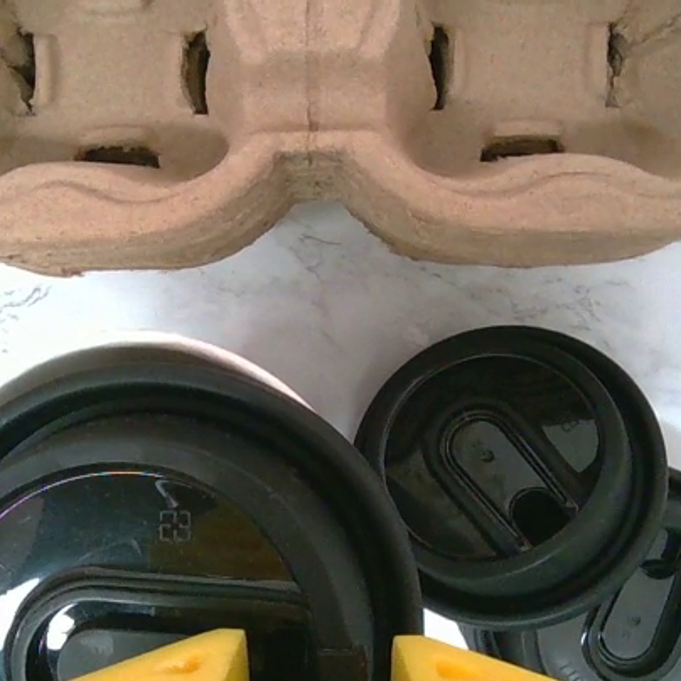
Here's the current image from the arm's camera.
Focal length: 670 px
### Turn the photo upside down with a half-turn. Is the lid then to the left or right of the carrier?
Right

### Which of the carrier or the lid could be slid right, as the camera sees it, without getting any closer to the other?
The carrier

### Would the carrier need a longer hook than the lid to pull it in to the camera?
Yes

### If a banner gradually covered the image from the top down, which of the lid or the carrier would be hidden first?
The carrier

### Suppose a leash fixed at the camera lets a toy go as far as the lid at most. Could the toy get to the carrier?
No

